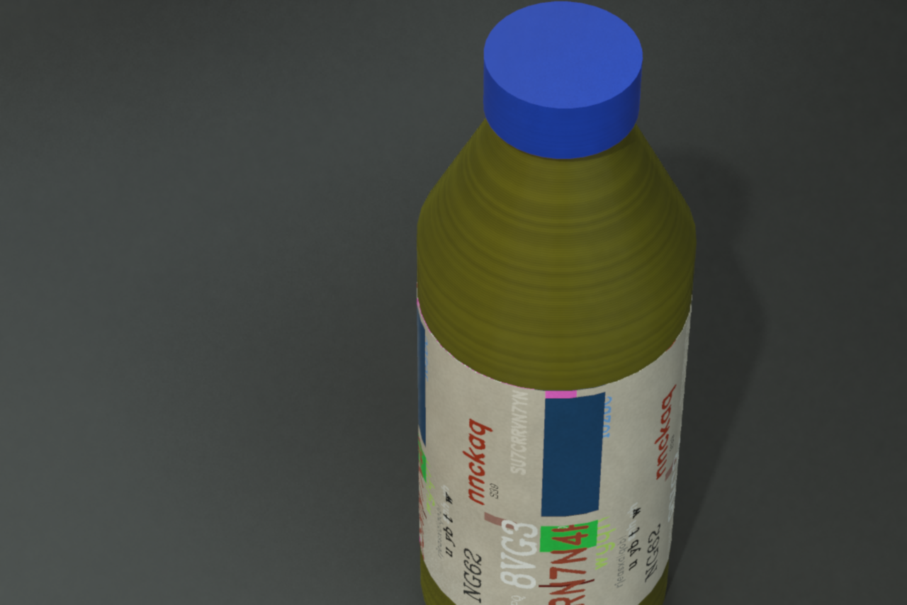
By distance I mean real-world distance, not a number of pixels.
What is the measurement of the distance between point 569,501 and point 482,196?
76 millimetres

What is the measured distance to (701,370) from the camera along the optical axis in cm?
72.5

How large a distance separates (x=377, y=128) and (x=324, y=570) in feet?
0.479

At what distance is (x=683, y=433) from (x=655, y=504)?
0.077 metres

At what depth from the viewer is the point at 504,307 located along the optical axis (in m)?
0.582

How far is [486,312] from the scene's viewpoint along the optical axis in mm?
584

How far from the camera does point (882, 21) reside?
812 millimetres

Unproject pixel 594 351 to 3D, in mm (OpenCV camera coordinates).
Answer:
(28, 9, 586)

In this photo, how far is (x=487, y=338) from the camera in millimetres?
588

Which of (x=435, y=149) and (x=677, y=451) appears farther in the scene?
(x=435, y=149)

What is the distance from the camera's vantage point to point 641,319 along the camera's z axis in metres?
0.586

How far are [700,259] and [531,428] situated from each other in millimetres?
159

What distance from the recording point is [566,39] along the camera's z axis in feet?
1.866

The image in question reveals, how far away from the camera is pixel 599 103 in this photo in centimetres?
55.7

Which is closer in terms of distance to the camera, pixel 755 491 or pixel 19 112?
pixel 755 491

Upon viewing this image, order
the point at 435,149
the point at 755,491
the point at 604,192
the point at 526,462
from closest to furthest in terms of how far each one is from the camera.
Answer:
the point at 604,192, the point at 526,462, the point at 755,491, the point at 435,149

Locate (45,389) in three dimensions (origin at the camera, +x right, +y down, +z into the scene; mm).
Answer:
(-98, 21, 721)
